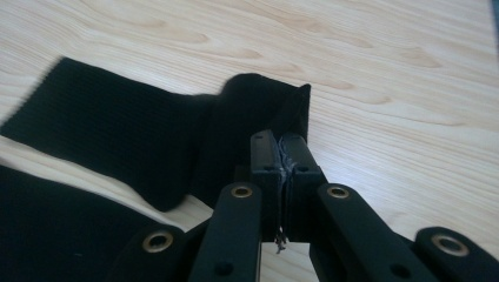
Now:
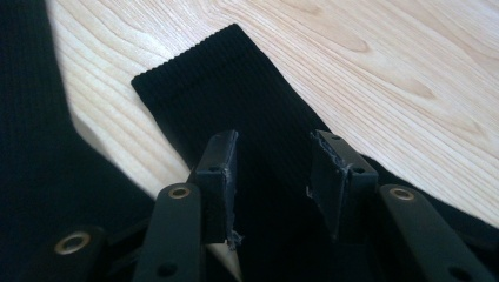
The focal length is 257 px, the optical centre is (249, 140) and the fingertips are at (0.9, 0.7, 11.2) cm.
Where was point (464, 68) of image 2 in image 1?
[279, 32]
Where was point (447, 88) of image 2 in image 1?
[269, 47]
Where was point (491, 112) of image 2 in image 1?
[301, 54]
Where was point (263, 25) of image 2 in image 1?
[122, 45]
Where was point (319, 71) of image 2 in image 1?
[172, 63]
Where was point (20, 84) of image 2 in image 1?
out of view
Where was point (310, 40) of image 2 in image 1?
[161, 45]
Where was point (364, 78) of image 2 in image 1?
[207, 58]
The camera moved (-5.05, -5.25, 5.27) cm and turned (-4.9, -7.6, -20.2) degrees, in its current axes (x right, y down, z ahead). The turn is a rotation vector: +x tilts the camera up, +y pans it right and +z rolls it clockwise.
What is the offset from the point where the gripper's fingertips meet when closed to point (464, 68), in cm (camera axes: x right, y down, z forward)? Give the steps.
Same point in image 1: (279, 32)
Lens distortion: small
Without the rotation = (279, 32) rotated by (4.9, 7.6, 20.2) degrees = (358, 26)
Shift in x = 358 - 464 = -106 px
Pixels from centre = 358 - 249 = 109 px
Depth = (focal length * move right - pixels from centre * move ahead) / shift = (257 * (-5.05) - 109 * 5.27) / (-106) = (-1297.85 - 574.43) / (-106) = -1872.28 / (-106) = 17.7 cm
Right of the camera ~ 15.0 cm
Down from the camera ~ -5.0 cm
Offset = (right, down, depth) - fingertips = (15.0, -5.0, 17.7) - (0.9, 0.7, 11.2) = (14.1, -5.7, 6.5) cm
Between the fingers? no
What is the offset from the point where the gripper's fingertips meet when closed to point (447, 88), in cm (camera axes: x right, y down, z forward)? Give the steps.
Same point in image 1: (269, 47)
Lens distortion: small
Without the rotation = (269, 47) rotated by (4.9, 7.6, 20.2) degrees = (342, 38)
Shift in x = 342 - 447 = -105 px
Pixels from centre = 342 - 249 = 93 px
Depth = (focal length * move right - pixels from centre * move ahead) / shift = (257 * (-5.05) - 93 * 5.27) / (-105) = (-1297.85 - 490.11) / (-105) = -1787.96 / (-105) = 17.0 cm
Right of the camera ~ 13.3 cm
Down from the camera ~ -3.5 cm
Offset = (right, down, depth) - fingertips = (13.3, -3.5, 17.0) - (0.9, 0.7, 11.2) = (12.4, -4.2, 5.8) cm
Between the fingers? no
